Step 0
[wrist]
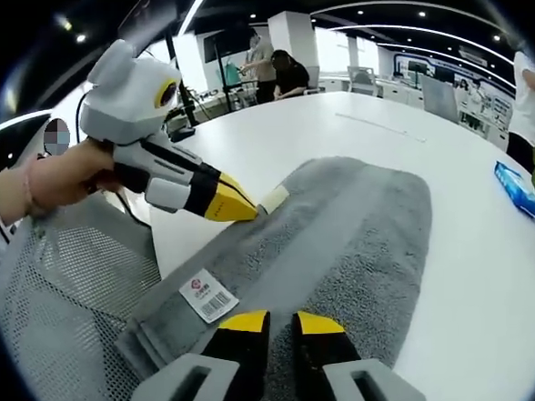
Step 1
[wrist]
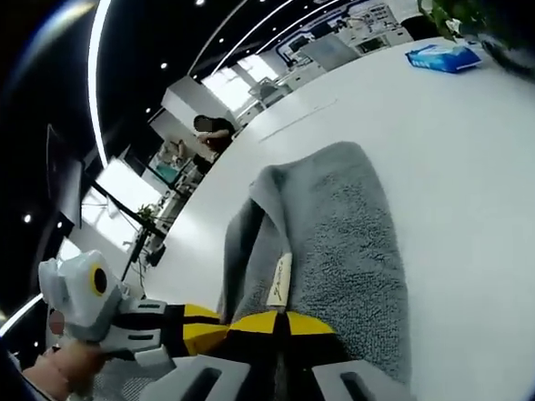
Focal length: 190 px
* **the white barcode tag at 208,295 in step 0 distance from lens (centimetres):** 13.1
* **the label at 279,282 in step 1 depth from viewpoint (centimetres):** 12.4
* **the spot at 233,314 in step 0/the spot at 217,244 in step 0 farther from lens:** spot at 217,244 in step 0
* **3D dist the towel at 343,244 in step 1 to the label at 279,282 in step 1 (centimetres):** 5.1
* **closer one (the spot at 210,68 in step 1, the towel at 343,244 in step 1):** towel at 343,244 in step 1
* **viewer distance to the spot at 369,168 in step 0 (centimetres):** 24.2
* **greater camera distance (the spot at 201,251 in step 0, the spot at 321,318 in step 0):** spot at 201,251 in step 0
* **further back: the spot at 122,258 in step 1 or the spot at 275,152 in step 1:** spot at 122,258 in step 1
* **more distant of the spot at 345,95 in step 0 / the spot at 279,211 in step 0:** spot at 345,95 in step 0
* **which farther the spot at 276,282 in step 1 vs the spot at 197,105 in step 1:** spot at 197,105 in step 1
